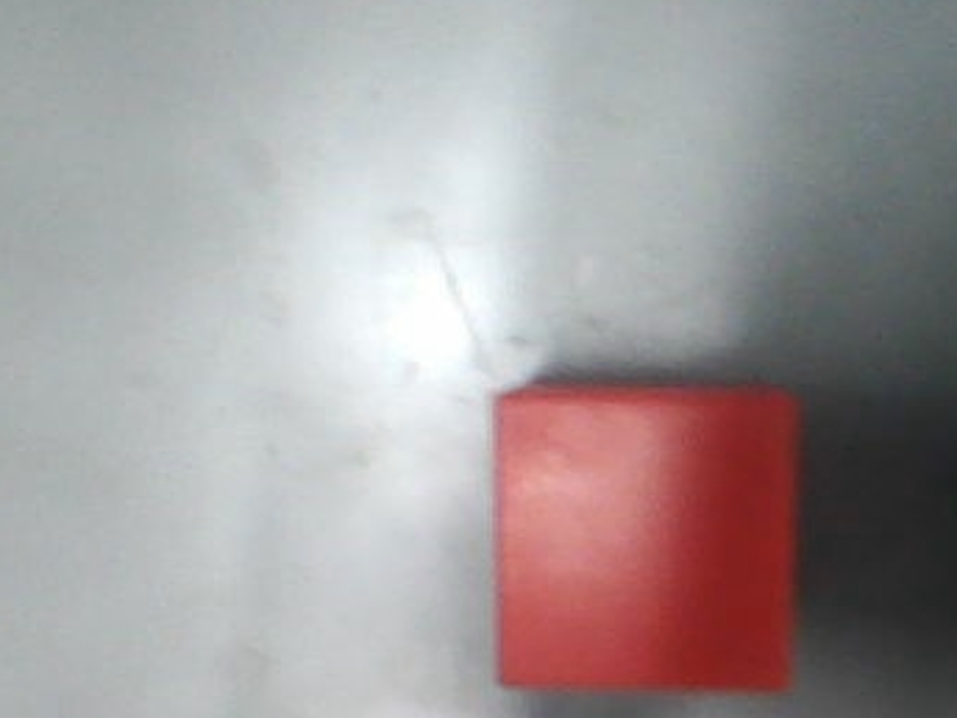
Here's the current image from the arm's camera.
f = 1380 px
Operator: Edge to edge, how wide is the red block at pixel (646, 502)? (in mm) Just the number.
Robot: 35
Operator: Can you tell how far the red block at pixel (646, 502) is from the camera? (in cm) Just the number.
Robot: 16.5
